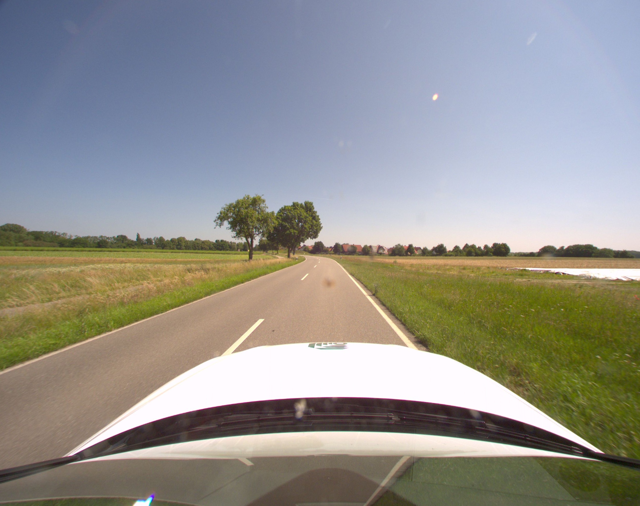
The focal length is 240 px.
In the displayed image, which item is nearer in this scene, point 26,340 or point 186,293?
point 26,340

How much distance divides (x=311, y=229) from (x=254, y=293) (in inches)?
1540

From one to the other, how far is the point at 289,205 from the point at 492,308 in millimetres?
47857

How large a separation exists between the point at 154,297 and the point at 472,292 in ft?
35.0

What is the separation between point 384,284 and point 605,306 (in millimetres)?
5760

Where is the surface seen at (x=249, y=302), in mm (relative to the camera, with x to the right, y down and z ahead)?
(-2355, 1573, 7552)

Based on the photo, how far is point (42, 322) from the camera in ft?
17.4

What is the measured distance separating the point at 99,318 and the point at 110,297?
90.5 inches

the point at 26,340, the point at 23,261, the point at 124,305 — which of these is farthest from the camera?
the point at 23,261

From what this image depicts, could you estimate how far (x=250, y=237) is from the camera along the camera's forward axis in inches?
1075

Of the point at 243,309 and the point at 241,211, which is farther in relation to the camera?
the point at 241,211

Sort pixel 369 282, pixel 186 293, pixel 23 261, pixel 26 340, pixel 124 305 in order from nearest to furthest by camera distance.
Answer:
pixel 26 340, pixel 124 305, pixel 186 293, pixel 369 282, pixel 23 261

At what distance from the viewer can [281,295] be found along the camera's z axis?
8695 millimetres

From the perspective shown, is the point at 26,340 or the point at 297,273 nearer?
the point at 26,340

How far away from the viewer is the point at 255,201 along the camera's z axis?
1017 inches

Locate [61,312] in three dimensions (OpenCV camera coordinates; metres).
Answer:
(-6.42, 1.47, 5.85)

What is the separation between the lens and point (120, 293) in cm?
884

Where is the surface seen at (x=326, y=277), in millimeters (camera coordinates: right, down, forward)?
(92, 1571, 14827)

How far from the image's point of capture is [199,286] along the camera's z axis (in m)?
9.58

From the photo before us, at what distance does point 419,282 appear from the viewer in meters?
10.2

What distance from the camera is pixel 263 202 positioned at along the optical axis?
26.9 m

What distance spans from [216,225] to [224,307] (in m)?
21.1

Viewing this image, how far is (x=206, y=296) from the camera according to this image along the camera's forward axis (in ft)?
29.2
